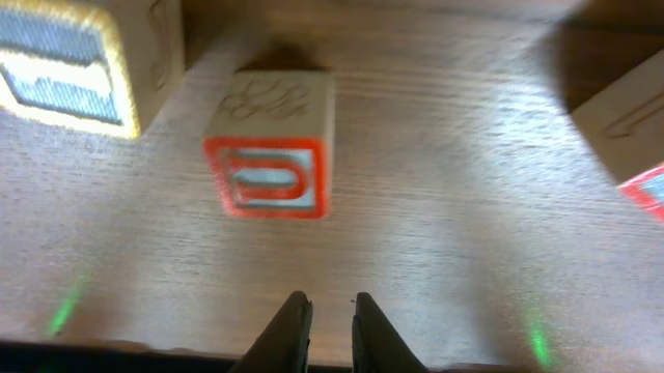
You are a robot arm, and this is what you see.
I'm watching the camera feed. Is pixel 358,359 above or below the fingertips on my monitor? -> In the photo, pixel 358,359 is below the fingertips.
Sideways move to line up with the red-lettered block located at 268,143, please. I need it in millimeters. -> Relative to the jaws, the side-to-side position of the red-lettered block located at 268,143 is 14 millimetres left.
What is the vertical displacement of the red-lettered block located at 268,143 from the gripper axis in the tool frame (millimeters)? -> Relative to where the jaws point in the wrist view, the red-lettered block located at 268,143 is 47 millimetres up.
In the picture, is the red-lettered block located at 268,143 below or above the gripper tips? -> The red-lettered block located at 268,143 appears above the gripper tips in the picture.
